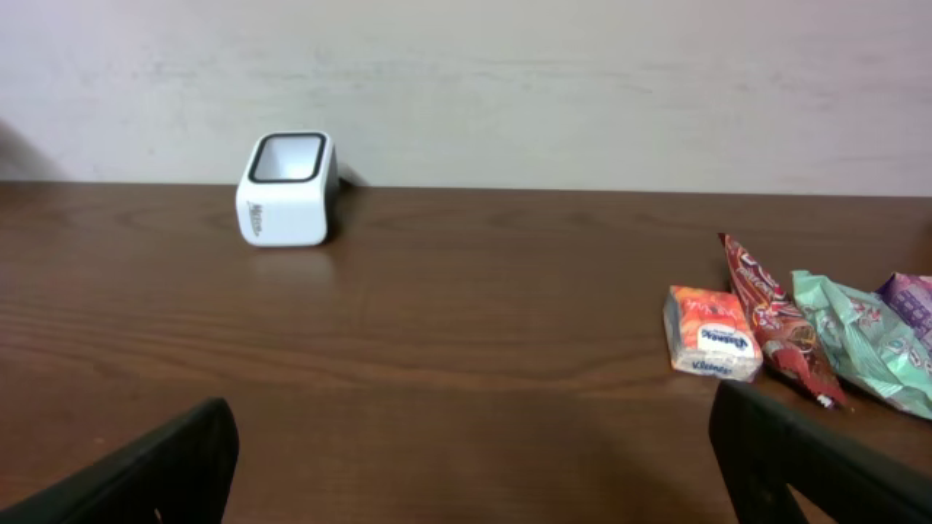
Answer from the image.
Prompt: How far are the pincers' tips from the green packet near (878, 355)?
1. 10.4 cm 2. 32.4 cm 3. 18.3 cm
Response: 2

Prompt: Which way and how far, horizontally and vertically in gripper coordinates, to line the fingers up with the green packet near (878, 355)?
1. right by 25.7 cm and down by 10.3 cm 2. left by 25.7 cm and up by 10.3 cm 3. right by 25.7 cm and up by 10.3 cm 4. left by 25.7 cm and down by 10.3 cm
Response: 1

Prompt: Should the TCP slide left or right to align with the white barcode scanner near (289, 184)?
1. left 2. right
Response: 1

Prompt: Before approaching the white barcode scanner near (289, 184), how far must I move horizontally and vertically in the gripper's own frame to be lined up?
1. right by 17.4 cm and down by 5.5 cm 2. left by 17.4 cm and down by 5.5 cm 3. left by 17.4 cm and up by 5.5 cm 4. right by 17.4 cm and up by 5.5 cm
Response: 2

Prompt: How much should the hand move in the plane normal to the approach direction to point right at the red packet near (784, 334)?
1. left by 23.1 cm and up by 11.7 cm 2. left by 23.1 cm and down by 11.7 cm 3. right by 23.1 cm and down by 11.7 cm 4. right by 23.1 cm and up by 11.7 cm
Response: 3

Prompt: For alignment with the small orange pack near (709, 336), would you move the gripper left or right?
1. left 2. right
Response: 2

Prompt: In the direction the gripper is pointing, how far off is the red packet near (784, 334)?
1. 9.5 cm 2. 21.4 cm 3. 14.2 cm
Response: 2

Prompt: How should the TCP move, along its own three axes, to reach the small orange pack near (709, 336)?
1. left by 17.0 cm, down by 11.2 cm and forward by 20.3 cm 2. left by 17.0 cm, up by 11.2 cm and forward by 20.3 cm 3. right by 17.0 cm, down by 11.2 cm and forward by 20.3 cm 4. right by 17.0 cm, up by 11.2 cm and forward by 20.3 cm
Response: 3

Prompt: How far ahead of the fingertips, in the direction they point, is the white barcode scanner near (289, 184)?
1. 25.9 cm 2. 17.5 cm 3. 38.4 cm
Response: 3

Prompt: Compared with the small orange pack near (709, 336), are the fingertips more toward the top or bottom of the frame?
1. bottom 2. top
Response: 1

